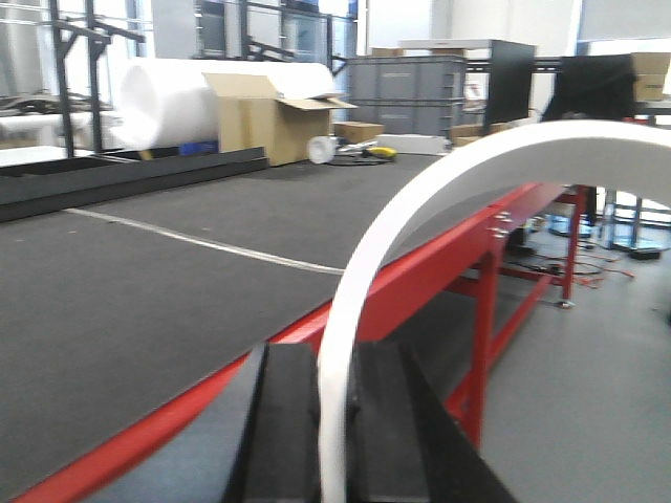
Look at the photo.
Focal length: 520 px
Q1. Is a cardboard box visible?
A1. yes

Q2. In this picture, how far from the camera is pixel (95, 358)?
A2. approximately 0.62 metres

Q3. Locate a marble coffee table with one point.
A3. marble coffee table not found

